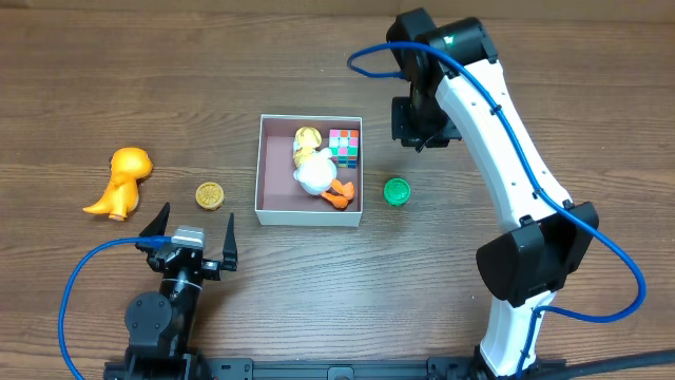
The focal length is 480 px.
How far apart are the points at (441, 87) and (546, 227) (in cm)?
19.6
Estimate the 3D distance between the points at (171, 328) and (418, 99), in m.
0.425
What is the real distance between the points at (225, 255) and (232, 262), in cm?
1.5
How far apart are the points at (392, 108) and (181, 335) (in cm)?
43.5
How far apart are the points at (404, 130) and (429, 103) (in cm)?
9.3
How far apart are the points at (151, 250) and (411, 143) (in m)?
0.403
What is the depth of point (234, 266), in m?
0.733
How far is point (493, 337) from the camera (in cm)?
66.0
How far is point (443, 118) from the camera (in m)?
0.648
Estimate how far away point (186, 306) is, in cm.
67.1
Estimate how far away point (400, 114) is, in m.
0.702
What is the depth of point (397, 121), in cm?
69.8
